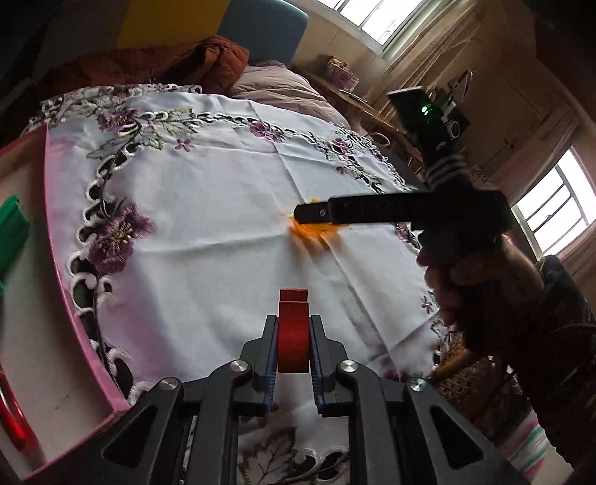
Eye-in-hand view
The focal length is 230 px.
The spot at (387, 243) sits 31 cm from the camera.
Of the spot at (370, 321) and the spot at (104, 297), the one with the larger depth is the spot at (370, 321).
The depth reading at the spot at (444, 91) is 139 cm.
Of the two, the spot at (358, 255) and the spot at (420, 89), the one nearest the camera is the spot at (420, 89).
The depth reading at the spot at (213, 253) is 17 cm.
